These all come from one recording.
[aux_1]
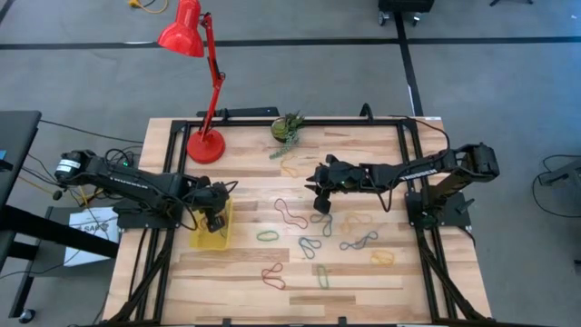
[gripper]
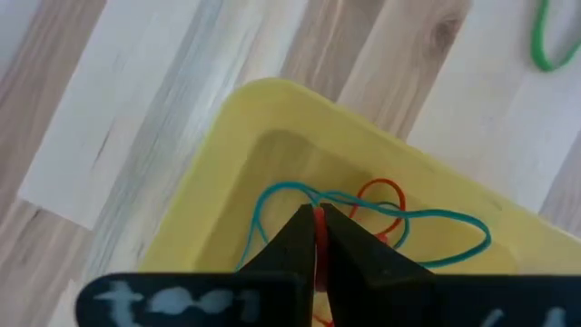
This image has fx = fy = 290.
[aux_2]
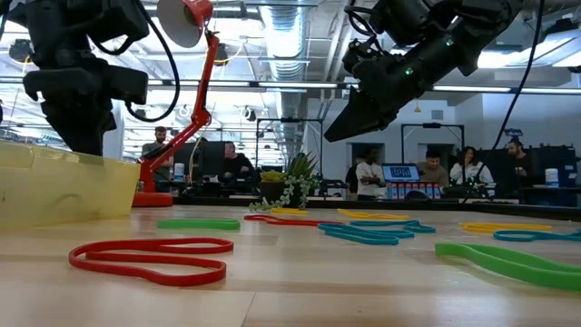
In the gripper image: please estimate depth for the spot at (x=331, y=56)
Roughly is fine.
0.16 m
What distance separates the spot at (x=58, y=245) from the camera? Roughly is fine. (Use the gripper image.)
0.16 m
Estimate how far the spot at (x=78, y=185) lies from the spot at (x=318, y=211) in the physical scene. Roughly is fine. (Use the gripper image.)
0.14 m
